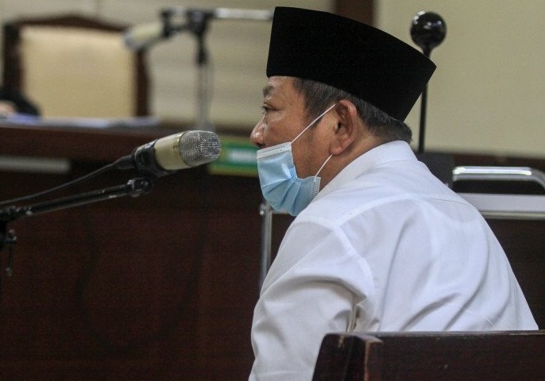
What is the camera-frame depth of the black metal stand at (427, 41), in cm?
510.2
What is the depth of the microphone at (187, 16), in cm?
691.2
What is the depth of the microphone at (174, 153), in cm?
475.7
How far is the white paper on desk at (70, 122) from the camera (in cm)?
580.3
